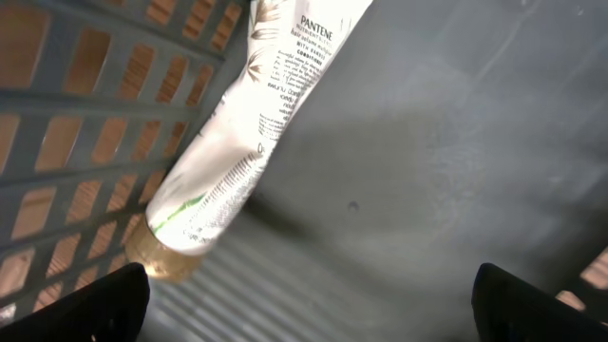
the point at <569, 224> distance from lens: 17cm
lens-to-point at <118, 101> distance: 14cm
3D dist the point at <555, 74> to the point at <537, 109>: 2cm
